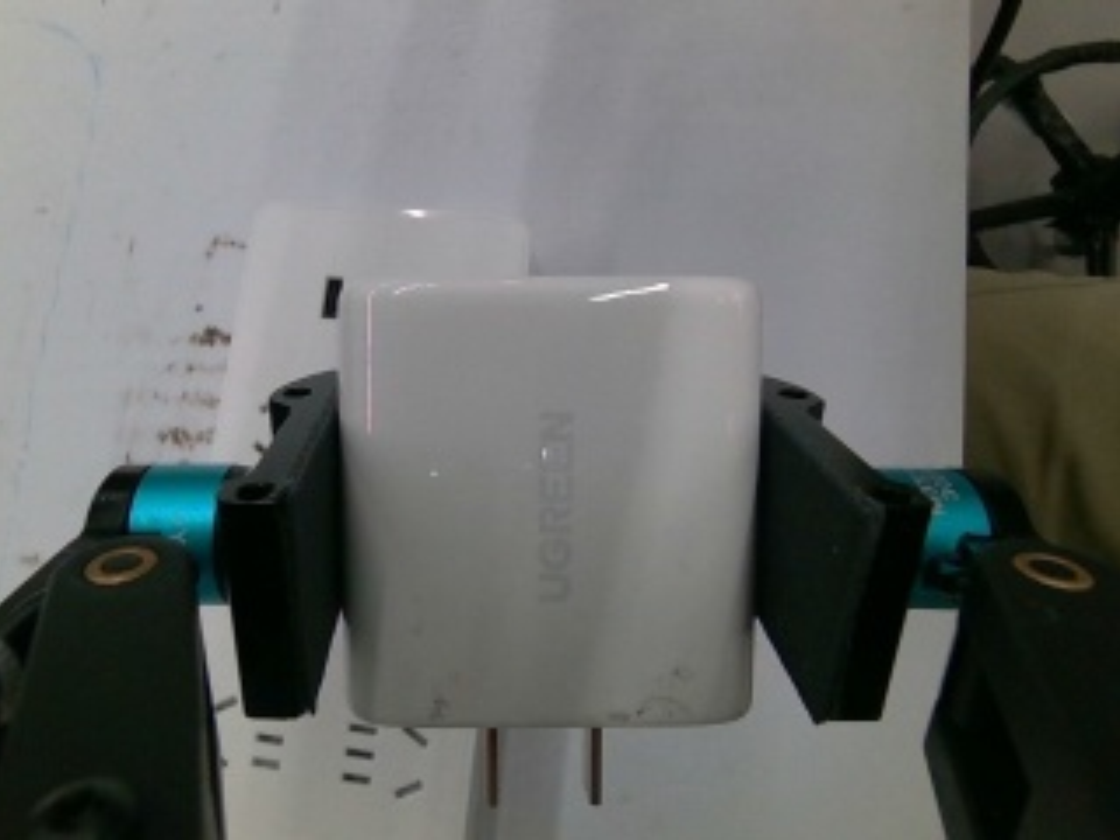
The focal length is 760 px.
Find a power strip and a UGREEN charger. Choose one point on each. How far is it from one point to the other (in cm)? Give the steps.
Power strip: pixel (330, 778), depth ≈ 20.1 cm
UGREEN charger: pixel (547, 393), depth ≈ 7.3 cm
Difference across the image ≈ 10.8 cm
Depth difference = 20.1 − 7.3 = 12.8 cm
Total distance = √(difference across the image² + depth difference²) = √(10.8² + 12.8²) = 16.7 cm
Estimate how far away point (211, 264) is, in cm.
26.2
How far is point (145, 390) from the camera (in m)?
0.257
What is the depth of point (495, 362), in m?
0.073
